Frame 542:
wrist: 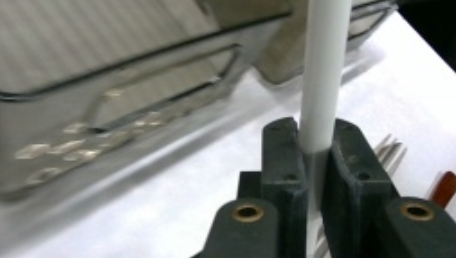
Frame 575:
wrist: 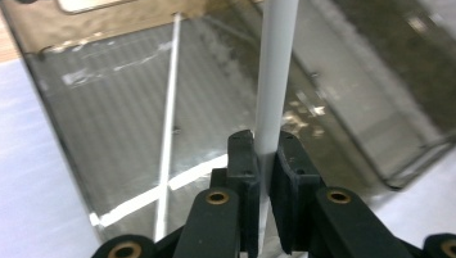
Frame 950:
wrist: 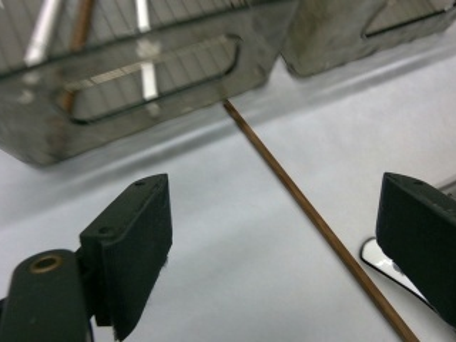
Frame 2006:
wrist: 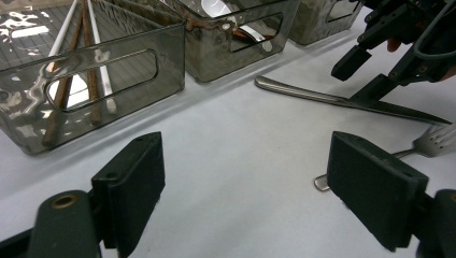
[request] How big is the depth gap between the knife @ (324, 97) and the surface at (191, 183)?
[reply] around 8.6 centimetres
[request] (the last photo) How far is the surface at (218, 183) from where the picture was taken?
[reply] around 19.0 centimetres
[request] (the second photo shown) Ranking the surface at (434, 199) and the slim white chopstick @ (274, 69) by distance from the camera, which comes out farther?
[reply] the surface at (434, 199)
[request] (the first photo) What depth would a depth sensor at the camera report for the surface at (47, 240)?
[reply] around 17.5 centimetres
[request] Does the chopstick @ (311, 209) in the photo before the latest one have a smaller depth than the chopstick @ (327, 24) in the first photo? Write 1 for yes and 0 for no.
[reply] 0
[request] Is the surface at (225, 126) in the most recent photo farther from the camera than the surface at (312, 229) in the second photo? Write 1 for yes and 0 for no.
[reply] 1
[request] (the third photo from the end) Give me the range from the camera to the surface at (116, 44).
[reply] around 28.0 centimetres
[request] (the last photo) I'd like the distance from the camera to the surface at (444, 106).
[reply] around 30.1 centimetres
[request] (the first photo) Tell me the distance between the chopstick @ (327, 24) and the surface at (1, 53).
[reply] around 19.1 centimetres
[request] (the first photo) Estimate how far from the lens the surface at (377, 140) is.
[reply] around 30.9 centimetres
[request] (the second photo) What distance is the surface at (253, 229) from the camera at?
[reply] around 7.6 centimetres
